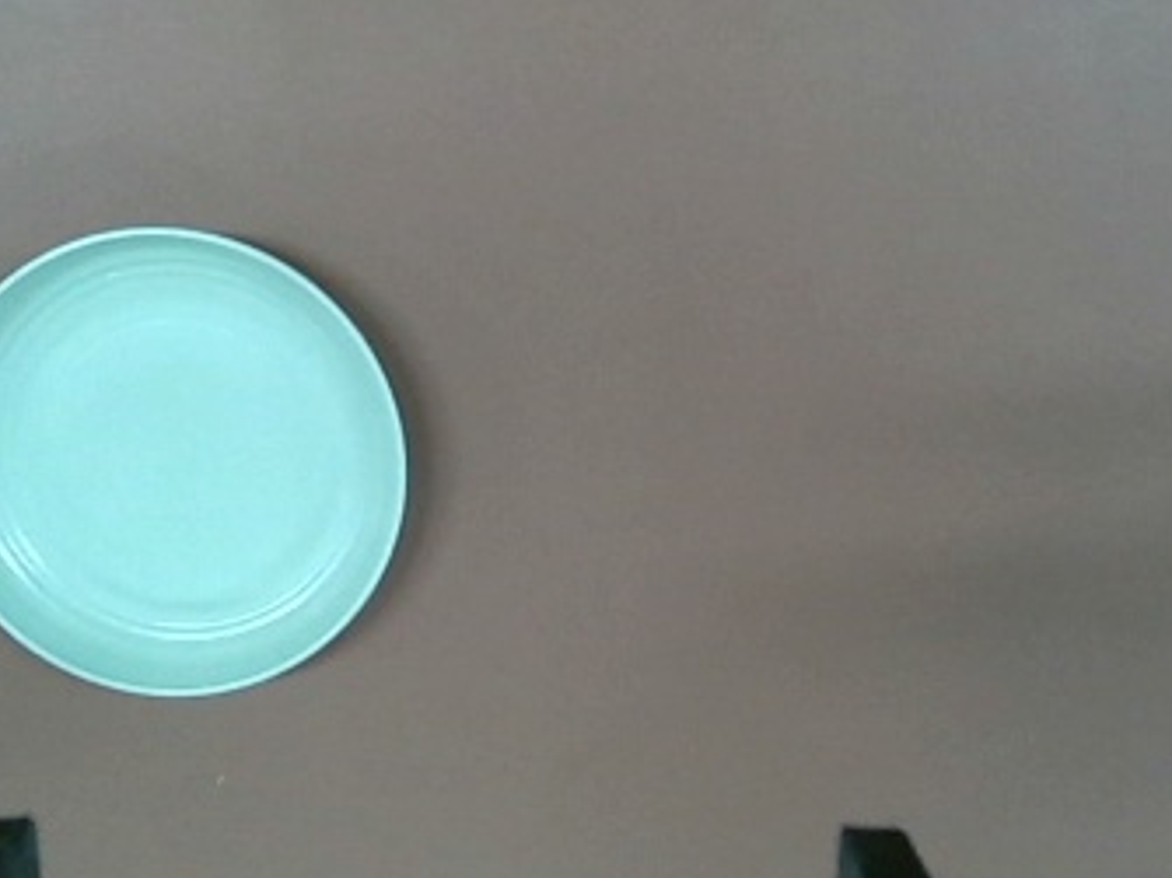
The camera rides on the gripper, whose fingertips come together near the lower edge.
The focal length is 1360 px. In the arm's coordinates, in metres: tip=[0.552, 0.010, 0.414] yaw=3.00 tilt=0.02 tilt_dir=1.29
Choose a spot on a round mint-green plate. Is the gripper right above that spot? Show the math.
Round mint-green plate: at (162, 421)
Spot straight below the gripper: (508, 371)
Gap right in the picture ≈ -0.148 m
Gap up in the picture ≈ -0.019 m
Picture right, in the arm's axes = (cos(yaw), sin(yaw)) = (cos(3.00), sin(3.00)) = (-0.990, 0.141)
Picture up, in the arm's axes = (-sin(yaw), cos(yaw)) = (-0.141, -0.990)
Move = gap right × picture right + gap up × picture up = -0.148 × (-0.990, 0.141) + (-0.019) × (-0.141, -0.990) = (0.149, -0.002) m
Goal = tip + move = (0.552, 0.010) + (0.149, -0.002) = (0.701, 0.008) m
Distance to move = √(0.149² + (-0.002)²) = 0.149 m
Lined up (within 0.02 m)? 0.149 ≥ 0.02, so no
